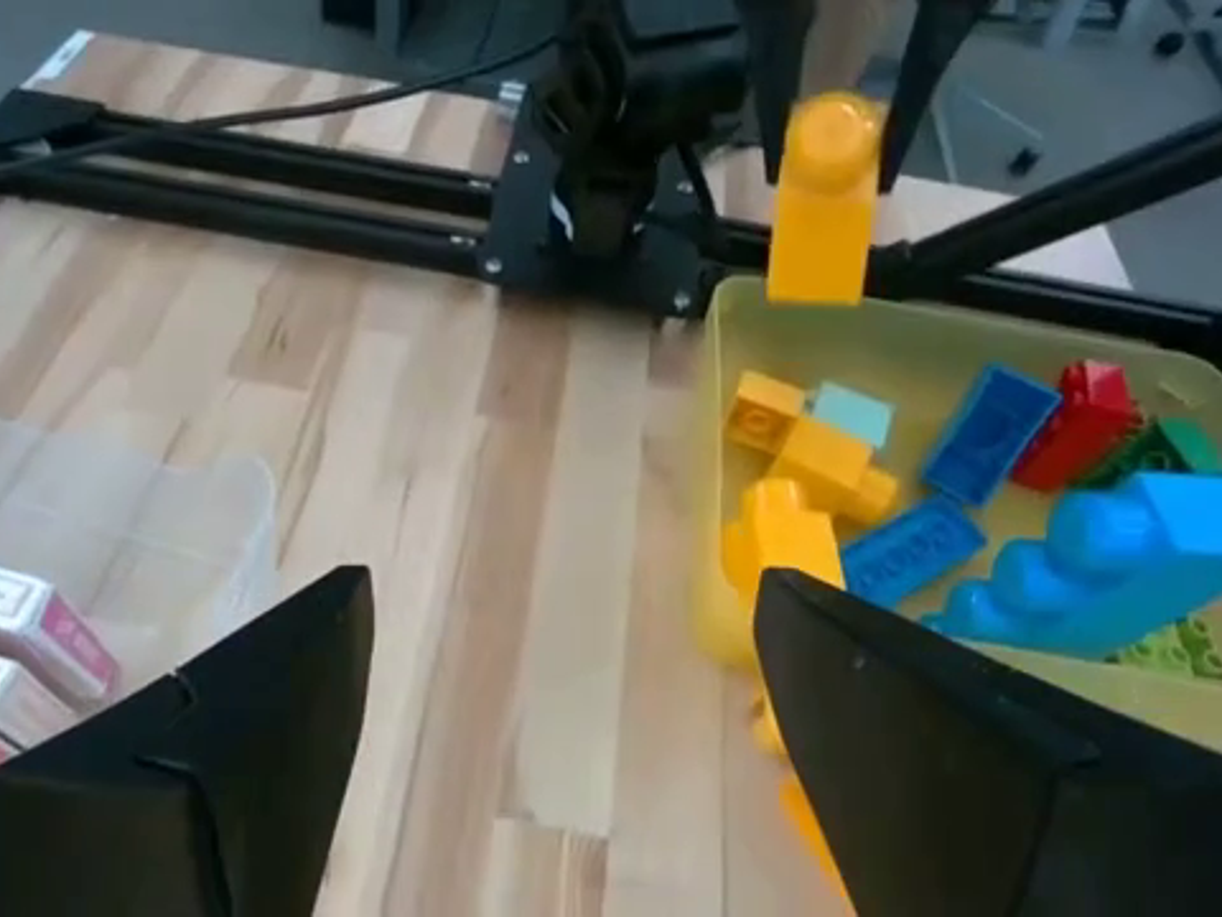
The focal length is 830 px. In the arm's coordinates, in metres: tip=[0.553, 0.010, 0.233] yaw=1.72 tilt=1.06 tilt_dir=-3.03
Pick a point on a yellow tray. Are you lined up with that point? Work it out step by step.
Yellow tray: pixel (1205, 406)
Where the gripper would land if lowered straight down: below the image
Error right in the image ~ 0.339 m
Error up in the image ~ 0.222 m
Image right, in the arm's axes = (cos(yaw), sin(yaw)) = (cos(1.72), sin(1.72)) = (-0.149, 0.989)
Image up, in the arm's axes = (-sin(yaw), cos(yaw)) = (-0.989, -0.149)
Move = error right * image right + error up * image up = 0.339 * (-0.149, 0.989) + 0.222 * (-0.989, -0.149) = (-0.270, 0.302) m
Goal = tip + move = (0.553, 0.010) + (-0.270, 0.302) = (0.283, 0.312) m
Length of the move = sqrt((-0.270)**2 + 0.302**2) = 0.405 m
Lined up (within 0.02 m)? 0.405 >= 0.02, so no
